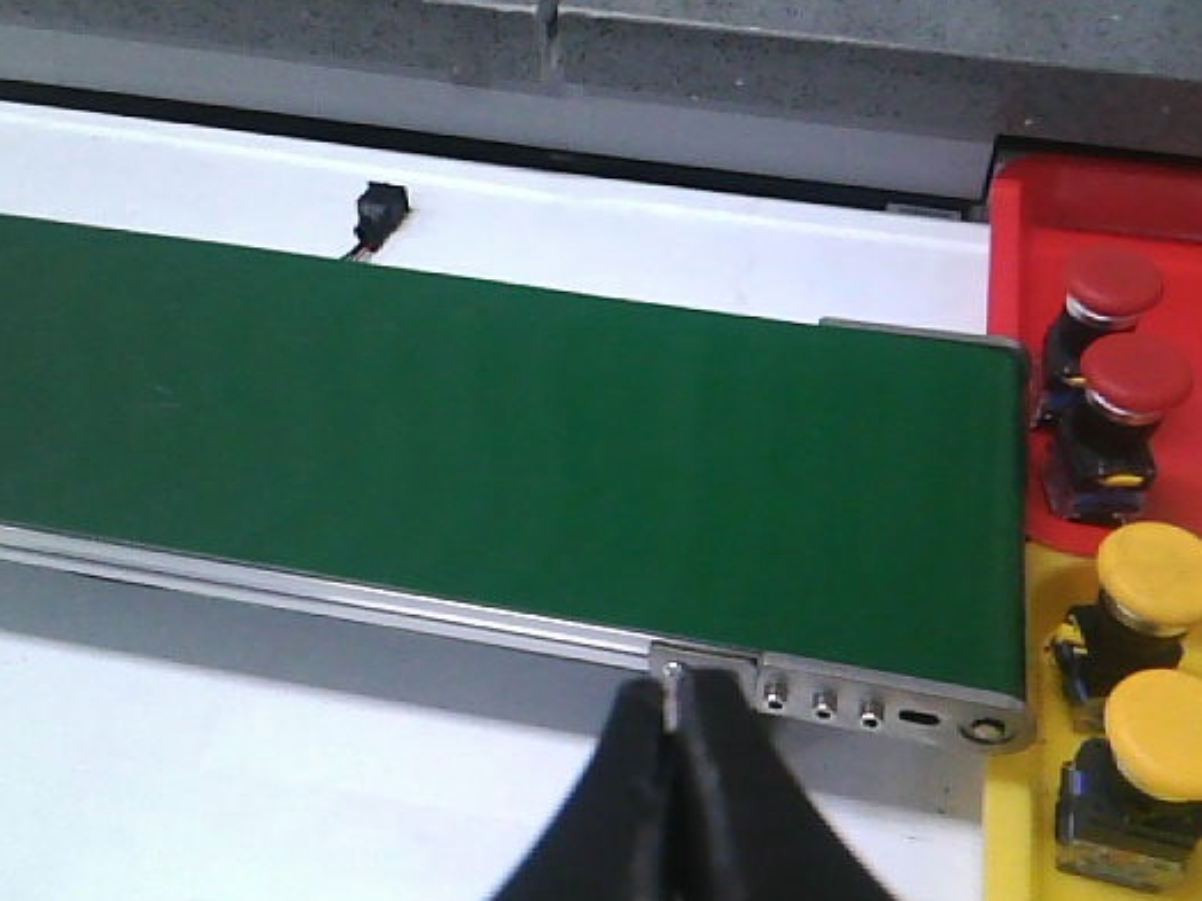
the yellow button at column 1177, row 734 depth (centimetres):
30.8
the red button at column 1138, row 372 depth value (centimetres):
40.2
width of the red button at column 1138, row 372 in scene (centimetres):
3.6
